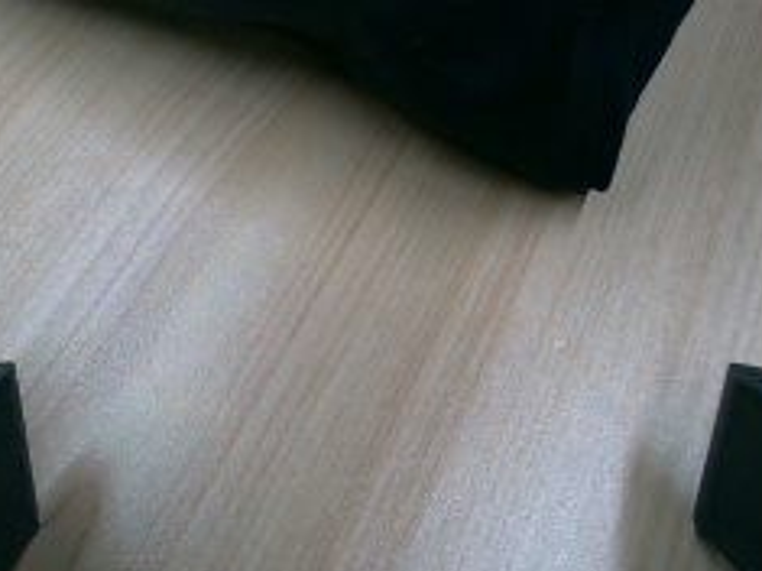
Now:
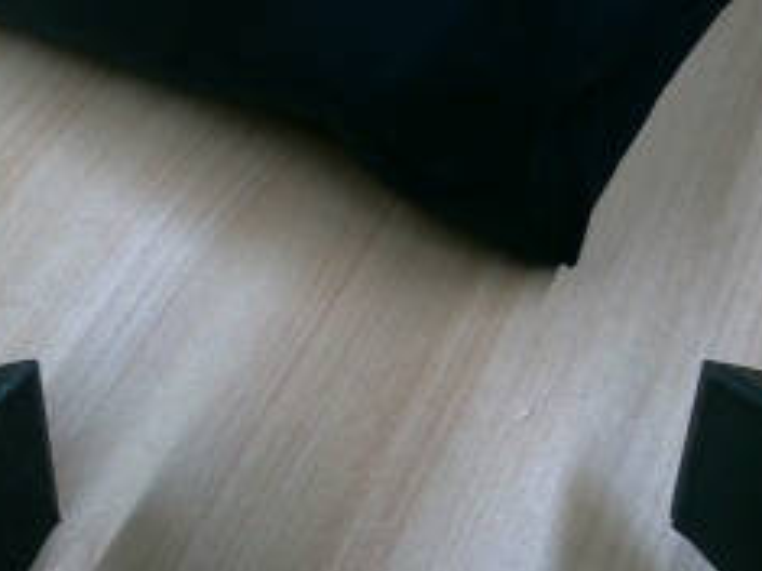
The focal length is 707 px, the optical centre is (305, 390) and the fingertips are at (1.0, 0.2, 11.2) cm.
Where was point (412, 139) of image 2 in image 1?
[438, 49]
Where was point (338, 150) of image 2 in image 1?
[350, 84]
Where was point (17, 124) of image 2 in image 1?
[2, 66]
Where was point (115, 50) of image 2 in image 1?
out of view
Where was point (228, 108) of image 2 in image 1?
[230, 45]
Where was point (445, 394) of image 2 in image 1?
[476, 326]
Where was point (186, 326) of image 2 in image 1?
[192, 263]
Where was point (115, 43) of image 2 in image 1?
out of view
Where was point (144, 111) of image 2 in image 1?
[139, 52]
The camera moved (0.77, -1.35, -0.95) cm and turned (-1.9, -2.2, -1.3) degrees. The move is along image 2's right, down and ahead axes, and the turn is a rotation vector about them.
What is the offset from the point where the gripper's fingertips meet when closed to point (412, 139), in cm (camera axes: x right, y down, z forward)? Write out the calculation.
Same point in image 1: (438, 49)
Lens distortion: small
With the camera's turn undone = (438, 49) rotated by (1.9, 2.2, 1.3) degrees = (477, 20)
Disparity in y = 20 − 139 = -119 px
Pixels from centre = 20 − 390 = -370 px
Depth = (focal length × move down − pixels from centre × move ahead) / disparity = (707 × (-1.35) − (-370) × (-0.95)) / (-119) = (-954.45 − 351.5) / (-119) = -1305.95 / (-119) = 11.0 cm
Right of the camera = (x − centre x) × depth / focal length = (412 − 305) × 11.0 / 707 = 1.7 cm
Down from the camera = (y − centre y) × depth / focal length = (139 − 390) × 11.0 / 707 = -3.9 cm
Offset = (right, down, depth) − fingertips = (1.7, -3.9, 11.0) − (1.0, 0.2, 11.2) = (0.7, -4.1, -0.2) cm
Would the fingertips close on that exact spot? no
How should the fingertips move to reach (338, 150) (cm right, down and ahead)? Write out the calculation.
Same point in image 1: (350, 84)
Lens distortion: small
With the camera's turn undone = (350, 84) rotated by (1.9, 2.2, 1.3) degrees = (386, 56)
Disparity in y = 56 − 150 = -94 px
Pixels from centre = 56 − 390 = -334 px
Depth = (focal length × move down − pixels from centre × move ahead) / disparity = (707 × (-1.35) − (-334) × (-0.95)) / (-94) = (-954.45 − 317.3) / (-94) = -1271.75 / (-94) = 13.5 cm
Right of the camera = (x − centre x) × depth / focal length = (338 − 305) × 13.5 / 707 = 0.6 cm
Down from the camera = (y − centre y) × depth / focal length = (150 − 390) × 13.5 / 707 = -4.6 cm
Offset = (right, down, depth) − fingertips = (0.6, -4.6, 13.5) − (1.0, 0.2, 11.2) = (-0.4, -4.8, 2.3) cm
Would the fingertips close on that exact spot? no
